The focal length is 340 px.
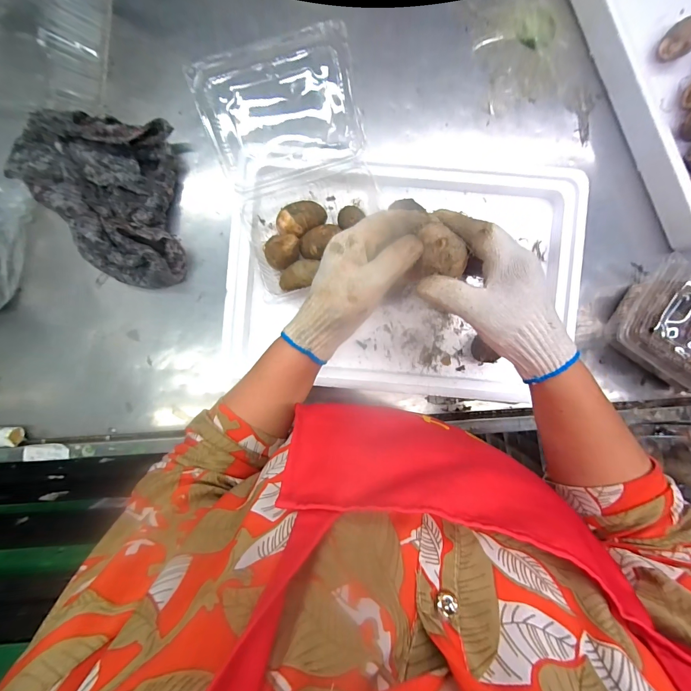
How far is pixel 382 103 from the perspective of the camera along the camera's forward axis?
48.0 cm

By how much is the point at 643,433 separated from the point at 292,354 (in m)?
0.62

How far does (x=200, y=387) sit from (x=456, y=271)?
14.87 inches

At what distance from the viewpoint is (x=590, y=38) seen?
0.47 m

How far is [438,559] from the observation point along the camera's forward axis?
0.18m

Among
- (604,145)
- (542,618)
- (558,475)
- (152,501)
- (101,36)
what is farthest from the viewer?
(604,145)

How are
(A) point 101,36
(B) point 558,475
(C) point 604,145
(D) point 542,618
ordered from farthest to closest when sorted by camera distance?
1. (C) point 604,145
2. (A) point 101,36
3. (B) point 558,475
4. (D) point 542,618

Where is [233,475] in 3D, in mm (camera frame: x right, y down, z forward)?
(-99, 116, 303)

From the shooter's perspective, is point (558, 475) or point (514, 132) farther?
point (514, 132)

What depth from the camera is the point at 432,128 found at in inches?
18.90

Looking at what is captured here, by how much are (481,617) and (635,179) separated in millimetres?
582

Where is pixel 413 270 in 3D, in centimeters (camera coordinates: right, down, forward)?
(5.9, -6.5, 30.2)

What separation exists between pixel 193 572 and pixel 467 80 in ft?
2.02

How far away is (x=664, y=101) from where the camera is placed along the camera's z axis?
463mm

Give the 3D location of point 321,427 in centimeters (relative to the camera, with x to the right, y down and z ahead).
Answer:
(-1.8, 6.4, 26.7)

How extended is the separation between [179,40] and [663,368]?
79.0 cm

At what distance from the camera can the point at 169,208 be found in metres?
0.48

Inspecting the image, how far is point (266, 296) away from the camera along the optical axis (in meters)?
0.41

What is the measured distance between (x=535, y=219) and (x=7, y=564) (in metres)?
0.73

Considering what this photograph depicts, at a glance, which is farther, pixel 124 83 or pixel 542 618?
pixel 124 83

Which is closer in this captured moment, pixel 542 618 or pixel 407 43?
pixel 542 618

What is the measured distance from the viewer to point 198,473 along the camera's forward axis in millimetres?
288

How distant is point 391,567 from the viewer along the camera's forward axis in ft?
0.59
